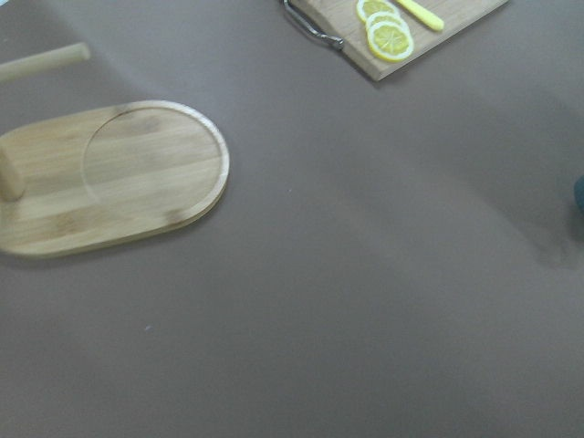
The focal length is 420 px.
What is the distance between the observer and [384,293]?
0.380 meters

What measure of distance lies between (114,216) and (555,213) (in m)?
0.450

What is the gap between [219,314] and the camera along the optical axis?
34.3 cm

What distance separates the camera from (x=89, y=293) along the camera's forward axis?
1.088ft

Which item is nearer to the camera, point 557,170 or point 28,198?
point 28,198

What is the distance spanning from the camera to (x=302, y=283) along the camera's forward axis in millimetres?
369

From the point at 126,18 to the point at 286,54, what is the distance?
18.3 centimetres

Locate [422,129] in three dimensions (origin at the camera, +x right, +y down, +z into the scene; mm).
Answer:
(147, -105, 484)

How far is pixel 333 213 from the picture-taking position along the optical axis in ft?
1.340

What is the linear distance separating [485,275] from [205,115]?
319 mm

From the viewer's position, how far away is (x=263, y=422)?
0.313 metres

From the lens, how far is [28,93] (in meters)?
0.405

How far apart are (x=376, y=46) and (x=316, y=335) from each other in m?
0.342

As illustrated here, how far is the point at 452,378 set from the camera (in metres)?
0.356

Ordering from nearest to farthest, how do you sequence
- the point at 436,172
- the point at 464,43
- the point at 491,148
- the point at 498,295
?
1. the point at 498,295
2. the point at 436,172
3. the point at 491,148
4. the point at 464,43

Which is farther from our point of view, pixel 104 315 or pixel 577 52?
pixel 577 52

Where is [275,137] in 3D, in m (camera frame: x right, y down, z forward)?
(-0.018, -0.087, 0.437)

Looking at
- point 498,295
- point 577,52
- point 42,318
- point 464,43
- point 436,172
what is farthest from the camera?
point 577,52

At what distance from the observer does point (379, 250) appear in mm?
399

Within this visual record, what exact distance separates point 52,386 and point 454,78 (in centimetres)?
53.5

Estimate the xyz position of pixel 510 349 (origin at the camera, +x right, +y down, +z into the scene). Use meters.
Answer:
(0.195, 0.114, 0.379)

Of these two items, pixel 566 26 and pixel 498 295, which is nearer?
pixel 498 295

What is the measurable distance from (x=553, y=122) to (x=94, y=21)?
558 mm
